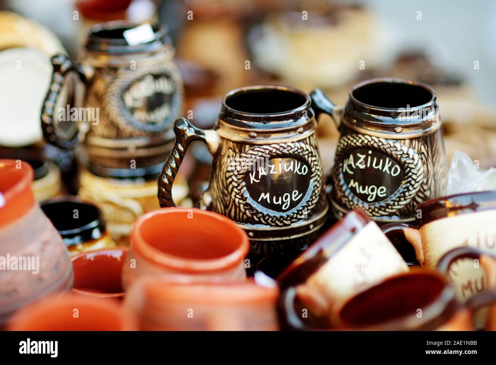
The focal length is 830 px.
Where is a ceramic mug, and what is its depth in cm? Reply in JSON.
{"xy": [385, 307], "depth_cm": 53.4}
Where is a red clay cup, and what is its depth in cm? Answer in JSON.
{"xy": [73, 315], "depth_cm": 49.6}
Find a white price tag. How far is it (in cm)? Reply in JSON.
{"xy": [139, 34], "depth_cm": 79.6}
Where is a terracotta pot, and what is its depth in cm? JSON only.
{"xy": [203, 305], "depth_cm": 49.2}
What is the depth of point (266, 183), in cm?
62.6
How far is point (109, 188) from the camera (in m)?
0.83
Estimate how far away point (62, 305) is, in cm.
49.2
